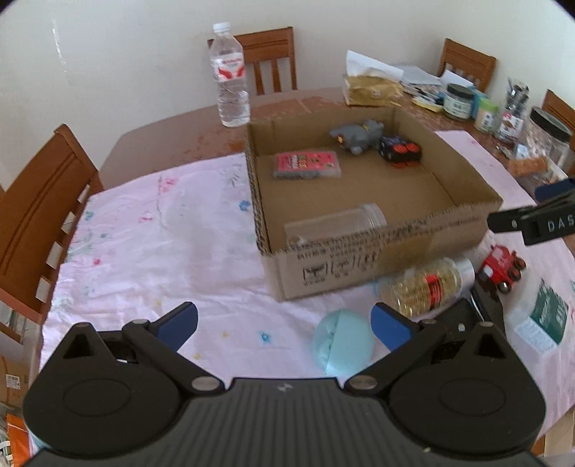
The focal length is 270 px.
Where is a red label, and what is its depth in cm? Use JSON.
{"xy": [435, 290], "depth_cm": 19.5}
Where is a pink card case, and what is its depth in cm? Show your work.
Position in the image: (307, 165)
Opposite edges: (275, 164), (339, 164)
Span in pixels = 339 - 275 = 64 px
Physical span: about 8.5 cm
Depth = focal length * physical span / span in pixels = 270 * 8.5 / 64 = 35.9 cm
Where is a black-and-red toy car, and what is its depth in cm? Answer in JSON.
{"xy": [399, 151], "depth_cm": 32.7}
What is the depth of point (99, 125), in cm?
104.1
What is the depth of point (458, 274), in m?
0.202
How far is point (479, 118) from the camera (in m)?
0.442
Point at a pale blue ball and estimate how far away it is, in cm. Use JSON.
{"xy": [343, 343], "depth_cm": 19.6}
